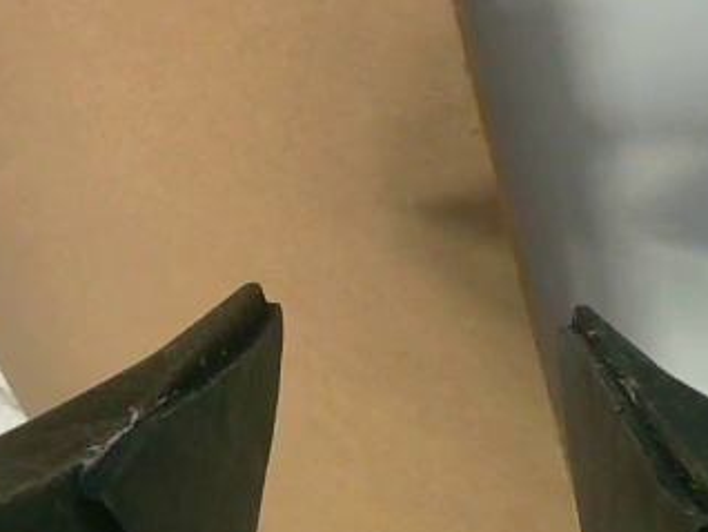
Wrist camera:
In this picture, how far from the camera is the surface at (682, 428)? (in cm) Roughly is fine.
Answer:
About 9 cm
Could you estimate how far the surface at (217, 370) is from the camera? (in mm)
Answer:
About 126 mm
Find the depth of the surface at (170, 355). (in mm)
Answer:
About 123 mm
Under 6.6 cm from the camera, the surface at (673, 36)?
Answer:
No
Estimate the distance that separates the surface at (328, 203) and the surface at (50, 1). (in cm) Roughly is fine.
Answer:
About 10 cm
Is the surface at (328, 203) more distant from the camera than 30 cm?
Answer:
No
